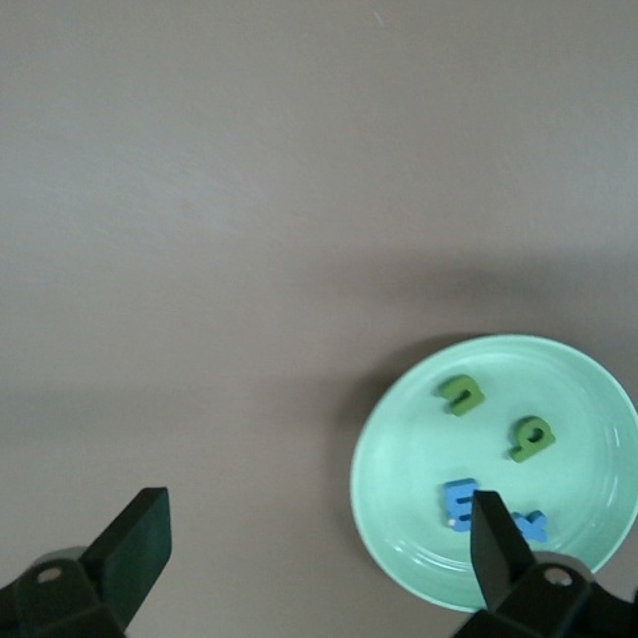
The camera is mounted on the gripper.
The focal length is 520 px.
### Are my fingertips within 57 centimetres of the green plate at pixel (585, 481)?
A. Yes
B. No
A

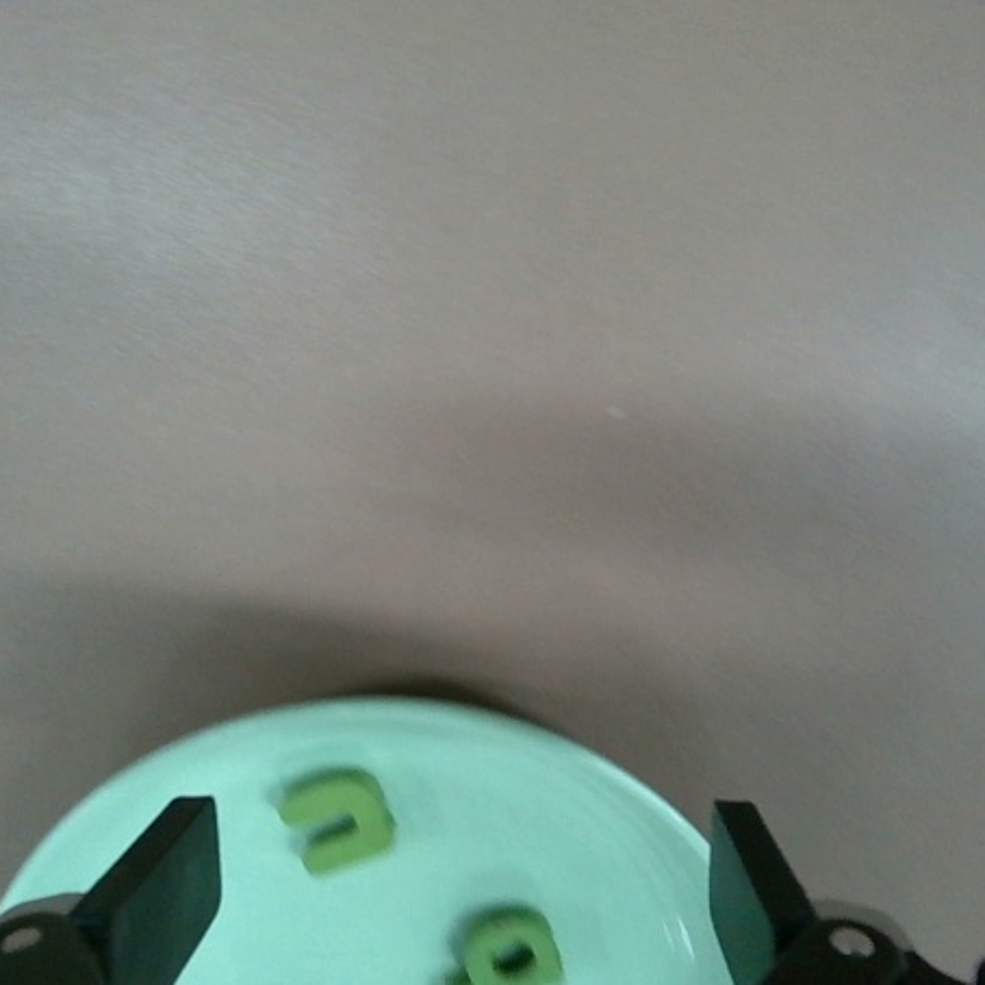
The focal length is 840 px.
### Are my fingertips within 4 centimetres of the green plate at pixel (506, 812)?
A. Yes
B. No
B

